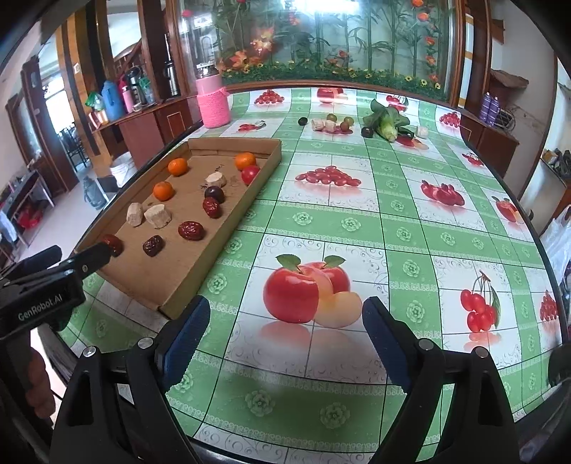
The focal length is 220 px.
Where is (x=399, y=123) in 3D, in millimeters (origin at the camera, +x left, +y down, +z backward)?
(-273, -271, -414)

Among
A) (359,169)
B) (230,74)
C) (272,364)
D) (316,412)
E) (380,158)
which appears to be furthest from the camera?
(230,74)

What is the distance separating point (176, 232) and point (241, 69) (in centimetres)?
133.0

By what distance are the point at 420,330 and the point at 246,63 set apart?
58.57 inches

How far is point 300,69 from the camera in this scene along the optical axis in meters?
1.050

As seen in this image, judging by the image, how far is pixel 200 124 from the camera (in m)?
0.543

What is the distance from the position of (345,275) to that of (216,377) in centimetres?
15.0

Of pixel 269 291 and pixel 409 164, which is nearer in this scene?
pixel 269 291

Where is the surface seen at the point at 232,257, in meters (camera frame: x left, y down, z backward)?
(0.053, 0.020, -0.225)

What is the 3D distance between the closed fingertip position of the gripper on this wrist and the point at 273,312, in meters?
0.063

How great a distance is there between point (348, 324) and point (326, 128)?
1.364 feet

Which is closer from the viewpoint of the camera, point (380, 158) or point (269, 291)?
point (269, 291)

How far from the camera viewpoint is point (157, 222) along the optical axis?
251mm

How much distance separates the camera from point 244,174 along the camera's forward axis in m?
0.294

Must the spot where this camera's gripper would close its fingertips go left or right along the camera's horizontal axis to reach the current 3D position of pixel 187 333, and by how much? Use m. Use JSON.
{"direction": "left", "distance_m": 0.041}

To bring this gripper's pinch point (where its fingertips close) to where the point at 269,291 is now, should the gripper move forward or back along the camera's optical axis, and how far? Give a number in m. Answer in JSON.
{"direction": "forward", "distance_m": 0.068}

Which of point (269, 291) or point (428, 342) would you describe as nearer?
point (428, 342)

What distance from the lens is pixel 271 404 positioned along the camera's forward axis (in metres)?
0.132

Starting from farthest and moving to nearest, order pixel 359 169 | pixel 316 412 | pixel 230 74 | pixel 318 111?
pixel 230 74, pixel 318 111, pixel 359 169, pixel 316 412

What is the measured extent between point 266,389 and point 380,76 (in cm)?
150.6

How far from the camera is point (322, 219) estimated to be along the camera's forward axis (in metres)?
0.258

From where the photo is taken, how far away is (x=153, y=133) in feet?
4.021

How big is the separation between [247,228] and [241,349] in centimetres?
13.6

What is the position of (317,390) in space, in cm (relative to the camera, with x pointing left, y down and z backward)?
(-2.6, 11.7, -13.7)

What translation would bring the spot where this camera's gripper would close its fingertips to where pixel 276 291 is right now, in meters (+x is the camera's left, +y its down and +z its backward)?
(0.008, 0.013, -0.068)

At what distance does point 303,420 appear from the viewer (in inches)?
4.79

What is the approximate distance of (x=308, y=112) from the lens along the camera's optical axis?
1.766ft
